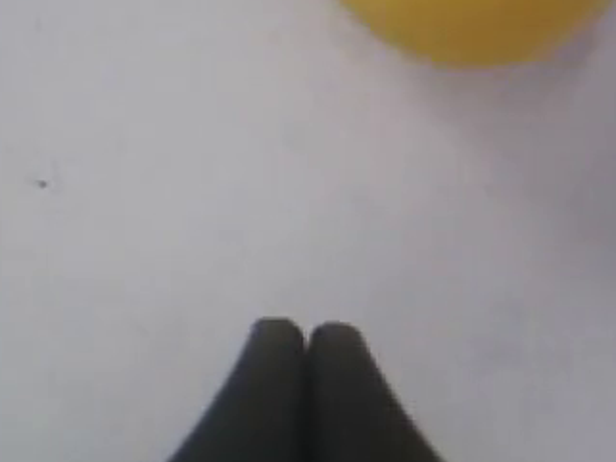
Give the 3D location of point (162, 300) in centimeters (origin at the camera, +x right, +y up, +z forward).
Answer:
(-2.9, -1.4, 19.2)

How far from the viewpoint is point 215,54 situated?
189 mm

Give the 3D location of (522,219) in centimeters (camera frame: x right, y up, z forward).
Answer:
(4.9, 0.3, 21.7)

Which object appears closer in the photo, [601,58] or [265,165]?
[265,165]

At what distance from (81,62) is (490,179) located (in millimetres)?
93

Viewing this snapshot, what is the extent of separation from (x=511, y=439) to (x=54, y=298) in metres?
0.108

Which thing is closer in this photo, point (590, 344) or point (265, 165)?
point (265, 165)

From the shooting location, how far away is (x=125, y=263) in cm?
18.9

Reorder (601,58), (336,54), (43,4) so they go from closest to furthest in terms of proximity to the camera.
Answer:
1. (43,4)
2. (336,54)
3. (601,58)

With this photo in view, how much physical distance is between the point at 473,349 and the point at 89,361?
85 millimetres

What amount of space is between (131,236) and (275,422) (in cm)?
10.2

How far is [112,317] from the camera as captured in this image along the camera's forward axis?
0.620ft

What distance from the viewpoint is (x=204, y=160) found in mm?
191

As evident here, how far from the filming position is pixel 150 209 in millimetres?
189

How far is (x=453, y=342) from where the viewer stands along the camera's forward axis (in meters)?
0.215

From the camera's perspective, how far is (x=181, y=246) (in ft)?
0.629

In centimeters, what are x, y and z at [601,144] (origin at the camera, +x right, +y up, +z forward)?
(6.9, 2.0, 22.1)

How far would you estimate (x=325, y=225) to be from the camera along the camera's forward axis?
201 millimetres

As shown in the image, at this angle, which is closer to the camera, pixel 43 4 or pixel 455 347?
pixel 43 4

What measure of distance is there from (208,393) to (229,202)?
0.039 meters

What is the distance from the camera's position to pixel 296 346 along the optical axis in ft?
0.360

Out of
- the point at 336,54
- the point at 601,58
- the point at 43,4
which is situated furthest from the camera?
the point at 601,58
